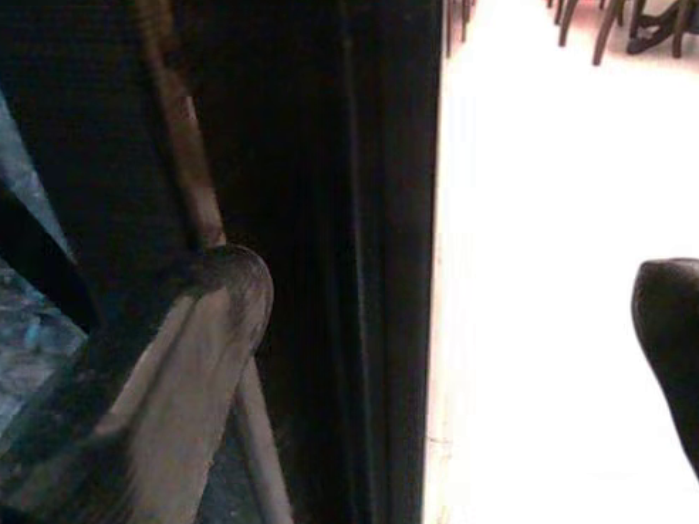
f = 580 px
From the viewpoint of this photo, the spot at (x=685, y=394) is 8 centimeters away.
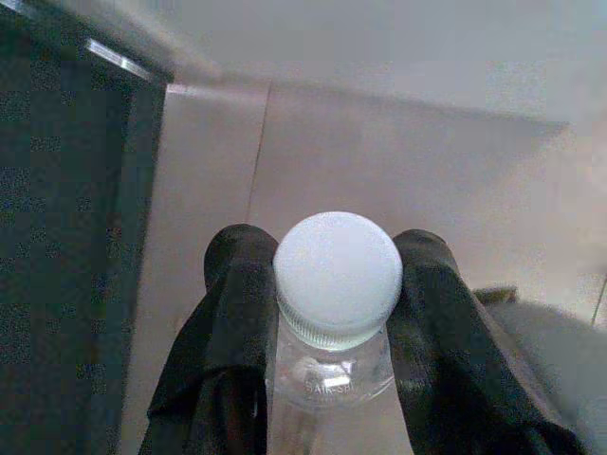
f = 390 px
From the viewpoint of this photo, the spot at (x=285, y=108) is 66 centimeters away.
